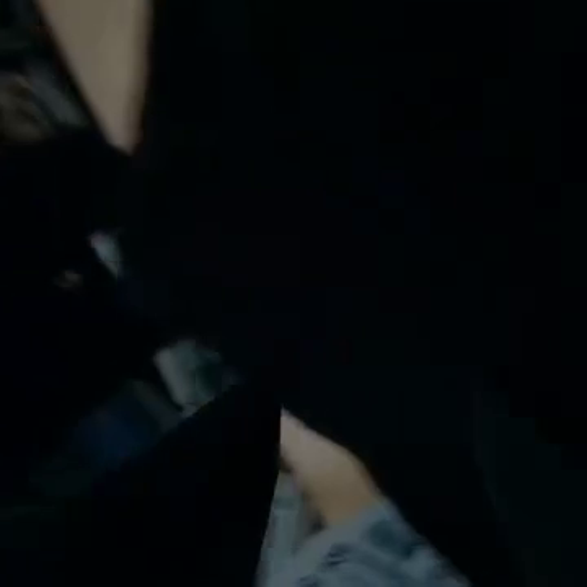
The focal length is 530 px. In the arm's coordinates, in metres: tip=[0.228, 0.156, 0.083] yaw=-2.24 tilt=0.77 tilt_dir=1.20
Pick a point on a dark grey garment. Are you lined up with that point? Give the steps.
Dark grey garment: pixel (367, 553)
Going straight down, the gripper lands at: (554, 246)
Error right in the image ≈ -0.033 m
Error up in the image ≈ -0.148 m
Image right, in the arm's axes = (cos(yaw), sin(yaw)) = (cos(-2.24), sin(-2.24)) = (-0.620, -0.784)
Image up, in the arm's axes = (-sin(yaw), cos(yaw)) = (0.784, -0.620)
Move = error right · image right + error up · image up = -0.033 · (-0.620, -0.784) + (-0.148) · (0.784, -0.620) = (-0.096, 0.118) m
New position = tip + move = (0.228, 0.156) + (-0.096, 0.118) = (0.132, 0.274) m
Length of the move = √((-0.096)² + 0.118²) = 0.152 m
Lined up (within 0.02 m)? 0.152 ≥ 0.02, so no
